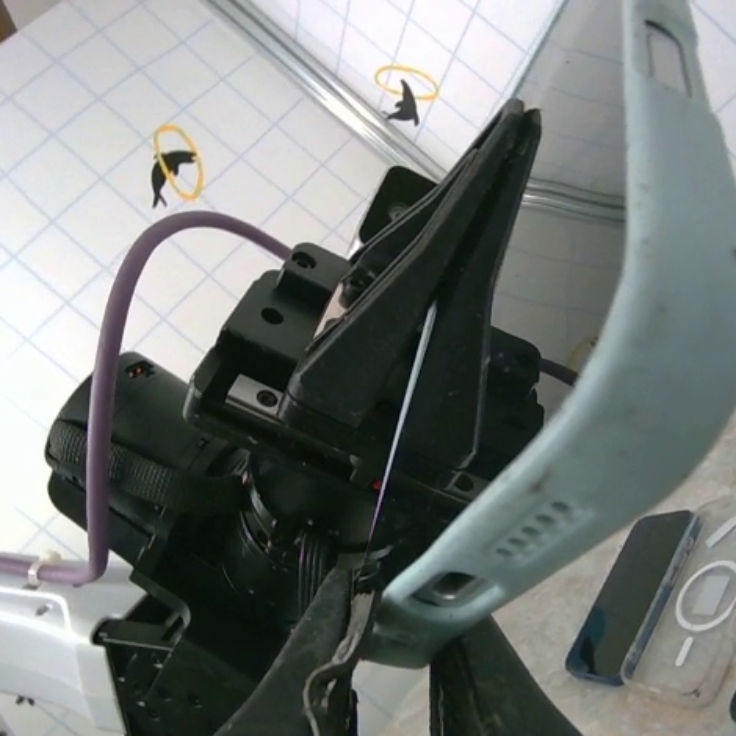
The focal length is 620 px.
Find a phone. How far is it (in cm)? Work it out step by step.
Position in the image: (624, 602)
Edges: (590, 679), (674, 513)
Apparent size = √((674 − 590)² + (679 − 513)²) = 186 px
True size ≈ 14.5 cm
Depth = focal length × true size / apparent size = 620 × 14.5 / 186 = 48.3 cm
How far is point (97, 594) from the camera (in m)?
0.268
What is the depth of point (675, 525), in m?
0.475
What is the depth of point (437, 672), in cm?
7.7
